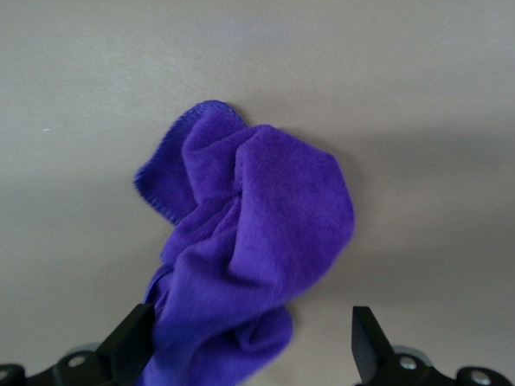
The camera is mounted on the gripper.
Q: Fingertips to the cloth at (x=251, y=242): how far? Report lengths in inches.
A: 1.7 in.
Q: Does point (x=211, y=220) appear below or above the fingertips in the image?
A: Above.
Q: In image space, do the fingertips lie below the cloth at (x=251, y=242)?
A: Yes.
